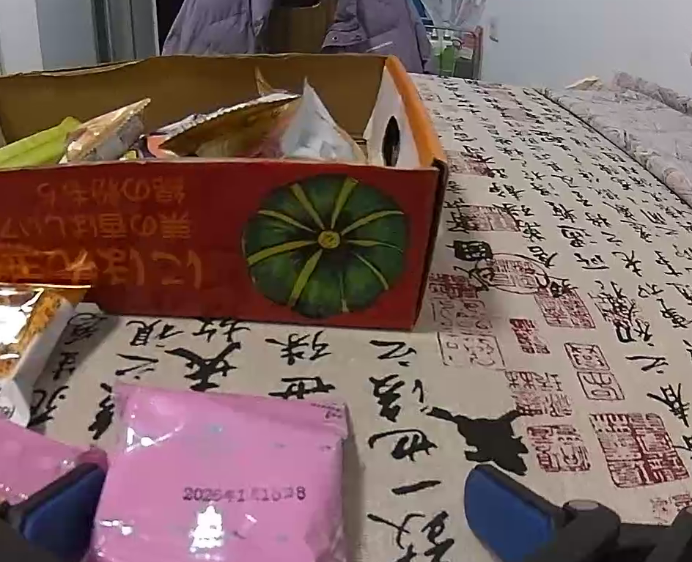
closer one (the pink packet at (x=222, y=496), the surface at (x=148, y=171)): pink packet at (x=222, y=496)
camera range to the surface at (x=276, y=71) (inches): 14.3
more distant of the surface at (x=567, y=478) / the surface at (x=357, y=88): surface at (x=357, y=88)
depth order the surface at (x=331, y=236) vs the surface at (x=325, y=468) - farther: surface at (x=331, y=236)
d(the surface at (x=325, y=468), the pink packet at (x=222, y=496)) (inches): 1.0
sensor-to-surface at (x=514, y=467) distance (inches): 6.3
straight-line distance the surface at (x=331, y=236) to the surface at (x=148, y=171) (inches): 2.6
